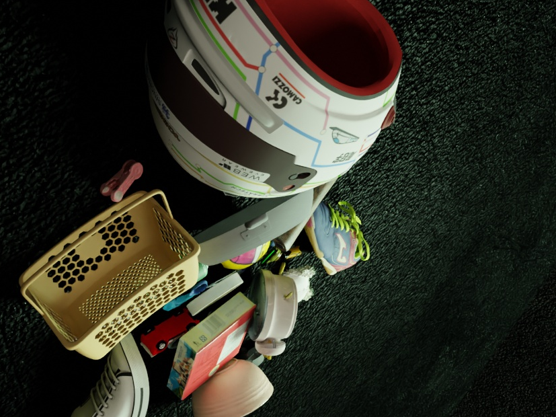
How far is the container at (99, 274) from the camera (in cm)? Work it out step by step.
Opposite edges: (48, 325), (178, 223)
True size across the line of sight ≈ 19.2 cm
Size in pixels = √((178 - 48)² + (325 - 223)²) = 165 px
Focal length ≈ 620 px
Distance = focal length × true size / size in pixels = 620 × 19.2 / 165 = 72.1 cm
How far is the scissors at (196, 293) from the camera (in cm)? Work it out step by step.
Opposite edges: (168, 311), (226, 276)
True size across the line of sight ≈ 10.2 cm
Size in pixels = √((226 - 168)² + (311 - 276)²) = 68 px
Distance = focal length × true size / size in pixels = 620 × 10.2 / 68 = 93.0 cm
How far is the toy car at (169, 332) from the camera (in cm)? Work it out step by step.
Opposite edges: (143, 348), (192, 316)
True size across the line of sight ≈ 8.9 cm
Size in pixels = √((192 - 143)² + (348 - 316)²) = 59 px
Distance = focal length × true size / size in pixels = 620 × 8.9 / 59 = 93.5 cm
